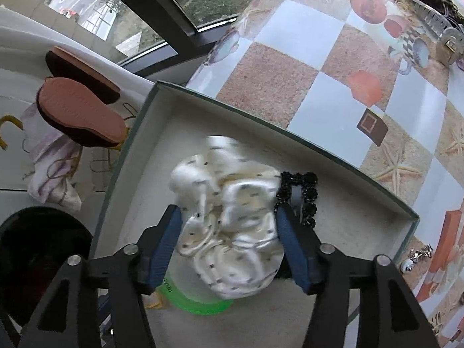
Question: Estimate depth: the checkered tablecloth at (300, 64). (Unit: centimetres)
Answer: About 14.9cm

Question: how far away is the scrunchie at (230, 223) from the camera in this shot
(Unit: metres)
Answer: About 0.109m

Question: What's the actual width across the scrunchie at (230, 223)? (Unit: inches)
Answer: About 2.1in

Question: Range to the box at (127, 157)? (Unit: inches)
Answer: About 6.1in

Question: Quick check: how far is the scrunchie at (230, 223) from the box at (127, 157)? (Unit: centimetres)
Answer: About 10.2cm

